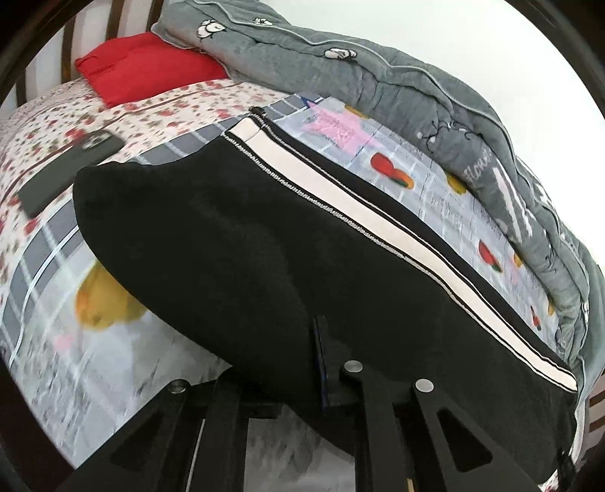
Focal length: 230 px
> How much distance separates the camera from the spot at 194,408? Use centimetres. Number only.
6.6
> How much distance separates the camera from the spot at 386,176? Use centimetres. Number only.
31.5
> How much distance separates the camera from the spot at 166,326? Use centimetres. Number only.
11.6
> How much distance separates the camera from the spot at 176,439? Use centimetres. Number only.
4.8
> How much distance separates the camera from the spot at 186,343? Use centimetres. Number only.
11.5
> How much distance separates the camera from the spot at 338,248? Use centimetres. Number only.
16.3
